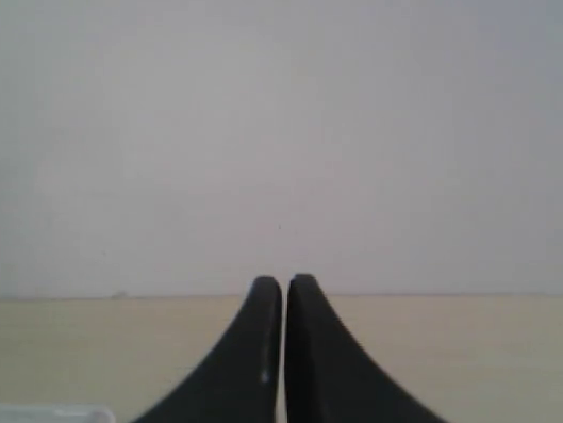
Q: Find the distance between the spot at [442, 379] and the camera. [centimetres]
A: approximately 54.5 centimetres
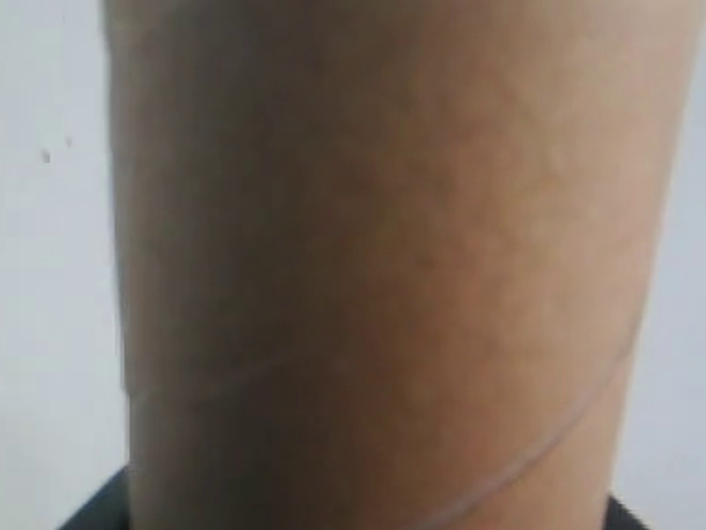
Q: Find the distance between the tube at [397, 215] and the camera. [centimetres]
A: approximately 6.0 centimetres
